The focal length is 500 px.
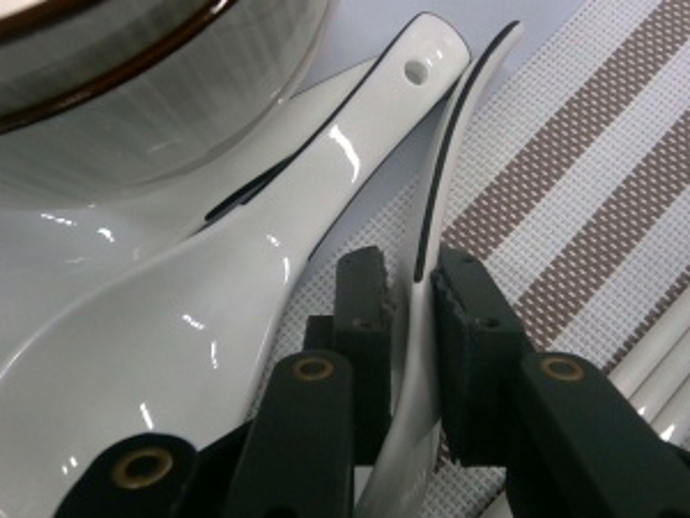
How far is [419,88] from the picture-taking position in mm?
113

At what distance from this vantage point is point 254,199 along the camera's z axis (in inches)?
4.28

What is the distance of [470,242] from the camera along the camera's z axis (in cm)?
11.4

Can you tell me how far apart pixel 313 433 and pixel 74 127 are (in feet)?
0.156

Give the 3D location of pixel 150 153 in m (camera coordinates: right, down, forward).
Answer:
(-0.029, -0.016, 0.077)

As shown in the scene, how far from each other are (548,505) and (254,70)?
71mm

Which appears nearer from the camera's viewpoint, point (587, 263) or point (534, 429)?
point (534, 429)

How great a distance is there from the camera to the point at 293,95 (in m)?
0.124

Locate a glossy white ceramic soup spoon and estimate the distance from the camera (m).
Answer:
(449, 134), 0.115 m

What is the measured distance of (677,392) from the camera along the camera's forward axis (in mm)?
100

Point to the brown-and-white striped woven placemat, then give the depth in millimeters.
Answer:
(681, 134), 116 millimeters

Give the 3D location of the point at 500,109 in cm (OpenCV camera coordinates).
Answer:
(3.8, -3.7, 12.2)

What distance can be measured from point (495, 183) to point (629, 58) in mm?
48

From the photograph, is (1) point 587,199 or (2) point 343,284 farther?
(1) point 587,199

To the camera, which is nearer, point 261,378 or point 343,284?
point 343,284

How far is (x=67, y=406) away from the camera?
0.095 m

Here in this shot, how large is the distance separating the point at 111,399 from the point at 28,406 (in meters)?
0.014

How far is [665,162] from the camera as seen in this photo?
115 mm

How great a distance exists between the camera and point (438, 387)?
8.5 cm

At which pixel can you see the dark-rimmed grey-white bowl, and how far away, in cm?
(83,88), 5.9 cm
